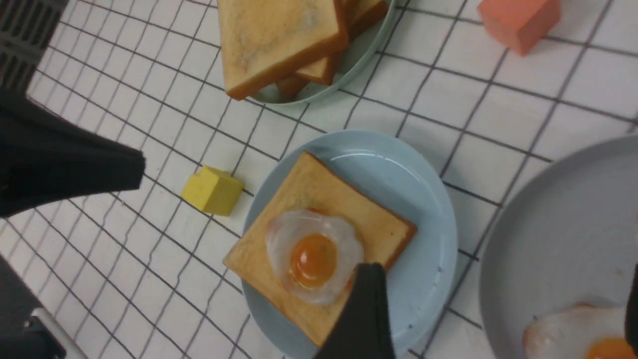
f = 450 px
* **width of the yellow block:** 47 millimetres
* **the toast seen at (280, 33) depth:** 368 millimetres
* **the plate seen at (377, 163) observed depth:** 359 millimetres
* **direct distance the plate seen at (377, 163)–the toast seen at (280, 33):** 132 millimetres
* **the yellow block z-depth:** 405 millimetres
